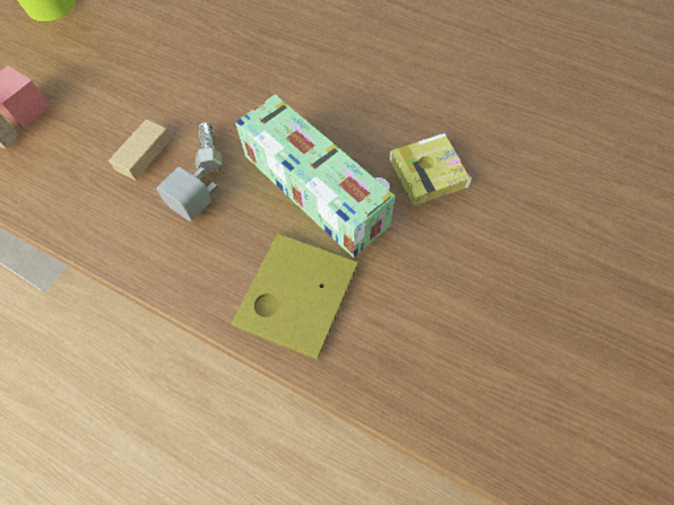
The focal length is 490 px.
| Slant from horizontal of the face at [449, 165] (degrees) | 0 degrees |
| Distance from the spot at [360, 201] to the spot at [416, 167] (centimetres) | 10 cm |
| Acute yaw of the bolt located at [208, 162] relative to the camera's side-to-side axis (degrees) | 79 degrees |
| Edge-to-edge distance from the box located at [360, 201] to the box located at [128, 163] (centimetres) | 9 cm |
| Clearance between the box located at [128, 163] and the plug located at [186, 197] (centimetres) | 5 cm |
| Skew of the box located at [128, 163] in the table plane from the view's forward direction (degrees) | 31 degrees |
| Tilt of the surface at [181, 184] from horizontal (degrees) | 0 degrees |
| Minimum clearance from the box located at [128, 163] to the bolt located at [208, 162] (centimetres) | 3 cm |
